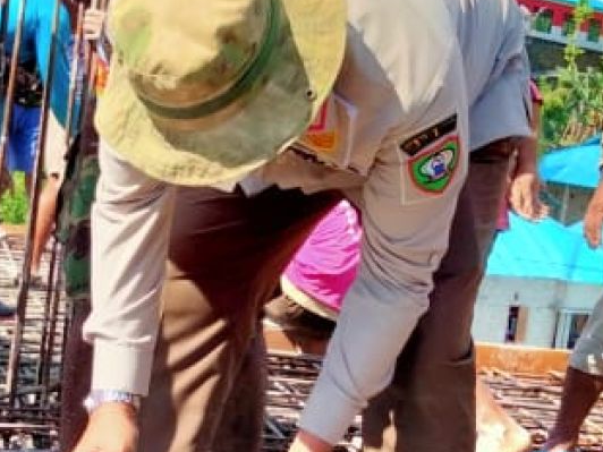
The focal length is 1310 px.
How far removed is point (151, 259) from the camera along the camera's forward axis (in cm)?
207

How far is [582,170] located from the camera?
13.4 m

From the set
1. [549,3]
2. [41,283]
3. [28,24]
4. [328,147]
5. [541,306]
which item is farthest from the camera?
[549,3]

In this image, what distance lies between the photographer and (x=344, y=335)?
1970 millimetres

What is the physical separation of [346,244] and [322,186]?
1593mm

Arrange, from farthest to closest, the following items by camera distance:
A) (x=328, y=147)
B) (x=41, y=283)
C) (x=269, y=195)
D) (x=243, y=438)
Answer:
1. (x=41, y=283)
2. (x=243, y=438)
3. (x=269, y=195)
4. (x=328, y=147)

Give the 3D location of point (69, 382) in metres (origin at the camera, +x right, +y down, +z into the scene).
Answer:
(-0.50, 0.34, 2.83)

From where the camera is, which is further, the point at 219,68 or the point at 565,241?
the point at 565,241

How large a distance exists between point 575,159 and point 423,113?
1197 centimetres

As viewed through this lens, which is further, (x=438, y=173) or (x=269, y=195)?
(x=269, y=195)

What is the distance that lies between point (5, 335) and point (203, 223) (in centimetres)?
292

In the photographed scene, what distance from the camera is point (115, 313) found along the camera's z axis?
207cm

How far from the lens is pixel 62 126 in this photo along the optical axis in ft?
16.4

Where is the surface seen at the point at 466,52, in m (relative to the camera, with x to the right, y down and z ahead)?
(0.27, -0.28, 2.15)

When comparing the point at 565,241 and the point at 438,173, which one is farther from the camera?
the point at 565,241

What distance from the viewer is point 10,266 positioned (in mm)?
6708

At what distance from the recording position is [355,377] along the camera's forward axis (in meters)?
1.95

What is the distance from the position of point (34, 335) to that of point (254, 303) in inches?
120

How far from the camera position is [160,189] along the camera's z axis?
6.61 feet

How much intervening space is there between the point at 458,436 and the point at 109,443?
0.60 m

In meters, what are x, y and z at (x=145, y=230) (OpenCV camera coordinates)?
(-0.24, 0.01, 2.03)

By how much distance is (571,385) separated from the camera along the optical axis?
12.7 ft

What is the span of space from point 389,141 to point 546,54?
33699 millimetres
